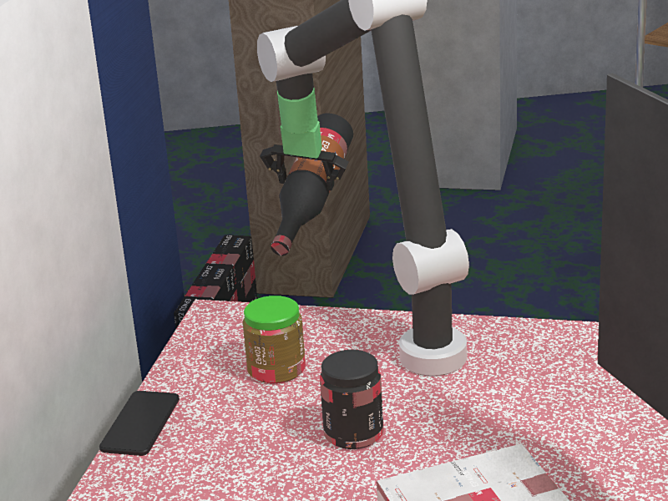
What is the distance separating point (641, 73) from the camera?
8.957 feet

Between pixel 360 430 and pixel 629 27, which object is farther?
pixel 629 27

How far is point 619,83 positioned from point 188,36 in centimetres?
338.7

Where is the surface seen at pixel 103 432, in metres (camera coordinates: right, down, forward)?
(-0.368, 0.290, 2.157)

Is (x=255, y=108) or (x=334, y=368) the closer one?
(x=334, y=368)

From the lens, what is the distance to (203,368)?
200.8 centimetres

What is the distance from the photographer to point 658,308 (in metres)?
1.520

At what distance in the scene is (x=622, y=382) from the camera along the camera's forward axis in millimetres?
1629

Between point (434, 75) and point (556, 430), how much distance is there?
2.425m

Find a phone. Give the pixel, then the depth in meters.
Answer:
[139, 423], 1.871 meters

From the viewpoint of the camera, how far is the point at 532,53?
489.3cm

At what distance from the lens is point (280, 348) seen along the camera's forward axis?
1928 millimetres

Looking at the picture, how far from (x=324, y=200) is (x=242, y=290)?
1.273 m

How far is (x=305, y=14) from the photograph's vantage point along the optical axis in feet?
10.894

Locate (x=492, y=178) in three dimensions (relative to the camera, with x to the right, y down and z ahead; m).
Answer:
(0.494, -0.226, 4.222)

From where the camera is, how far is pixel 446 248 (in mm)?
1892

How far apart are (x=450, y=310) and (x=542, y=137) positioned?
9.067 ft

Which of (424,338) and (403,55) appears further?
(424,338)
